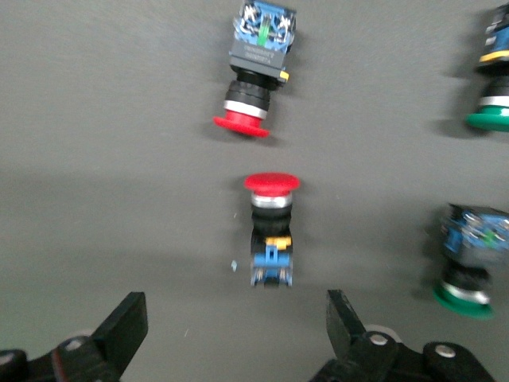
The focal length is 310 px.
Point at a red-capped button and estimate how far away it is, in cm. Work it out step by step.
Pixel: (273, 185)
Edge pixels: (244, 185), (299, 185)
Size in pixels = 299 - 244 = 55 px
Physical size ~ 3.7 cm
Distance from the camera = focal length * physical size / size in pixels = 310 * 3.7 / 55 = 20.9 cm
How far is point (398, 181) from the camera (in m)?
0.230
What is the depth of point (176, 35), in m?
0.209
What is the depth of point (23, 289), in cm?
26.6
